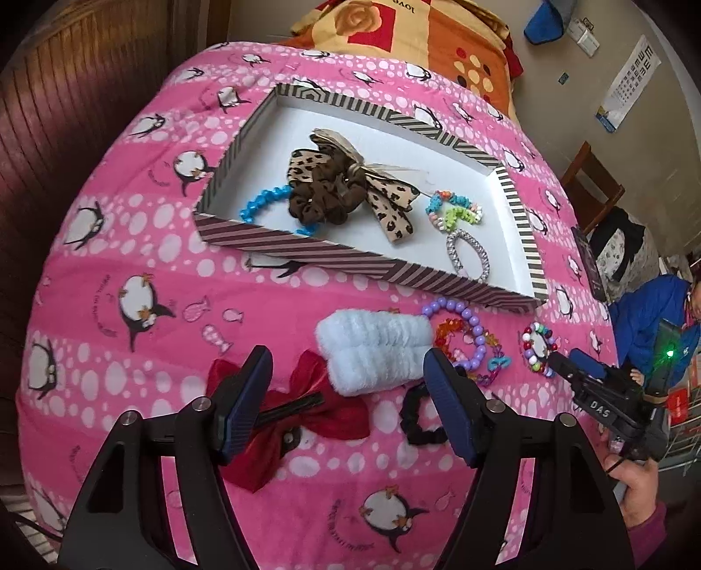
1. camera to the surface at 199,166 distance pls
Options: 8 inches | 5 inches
8 inches
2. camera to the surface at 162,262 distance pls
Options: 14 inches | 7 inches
7 inches
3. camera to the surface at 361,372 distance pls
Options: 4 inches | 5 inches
5 inches
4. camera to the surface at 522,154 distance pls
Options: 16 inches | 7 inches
16 inches
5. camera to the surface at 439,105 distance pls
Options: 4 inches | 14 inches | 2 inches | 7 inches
14 inches
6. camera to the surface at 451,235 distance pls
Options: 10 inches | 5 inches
10 inches
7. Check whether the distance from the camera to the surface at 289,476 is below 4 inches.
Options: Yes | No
No
